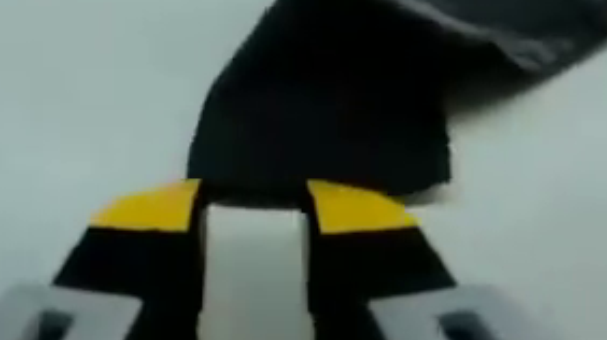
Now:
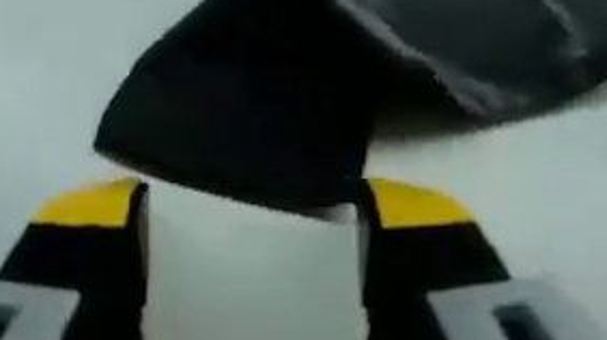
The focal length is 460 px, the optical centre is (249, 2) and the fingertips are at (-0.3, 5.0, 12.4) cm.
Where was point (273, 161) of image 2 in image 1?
[355, 162]
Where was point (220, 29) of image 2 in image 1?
[281, 48]
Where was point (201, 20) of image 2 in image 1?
[261, 44]
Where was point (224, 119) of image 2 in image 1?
[296, 135]
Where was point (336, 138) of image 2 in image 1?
[414, 125]
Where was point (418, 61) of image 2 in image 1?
[478, 36]
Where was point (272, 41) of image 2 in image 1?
[321, 53]
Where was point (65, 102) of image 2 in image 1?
[134, 152]
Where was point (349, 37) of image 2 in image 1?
[408, 28]
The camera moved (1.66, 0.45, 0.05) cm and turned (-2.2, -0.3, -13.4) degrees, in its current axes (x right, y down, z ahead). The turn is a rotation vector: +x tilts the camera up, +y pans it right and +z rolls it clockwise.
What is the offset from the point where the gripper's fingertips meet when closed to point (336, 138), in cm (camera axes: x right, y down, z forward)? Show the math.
In image 1: (414, 125)
Lens distortion: too large to triangulate
Depth: about 15.4 cm
Right of the camera: about 3.1 cm
Down from the camera: about 4.8 cm
From the fingertips = (right, down, depth) - fingertips = (3.1, 4.8, 15.4) - (-0.3, 5.0, 12.4) = (3.4, -0.2, 3.0) cm
If I closed now, would that point be between the fingertips? no
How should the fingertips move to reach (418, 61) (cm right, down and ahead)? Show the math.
In image 1: (478, 36)
Lens distortion: too large to triangulate
Depth: about 16.9 cm
Right of the camera: about 6.6 cm
Down from the camera: about 2.3 cm
From the fingertips = (right, down, depth) - fingertips = (6.6, 2.3, 16.9) - (-0.3, 5.0, 12.4) = (6.9, -2.7, 4.5) cm
If I closed now, would that point be between the fingertips? no
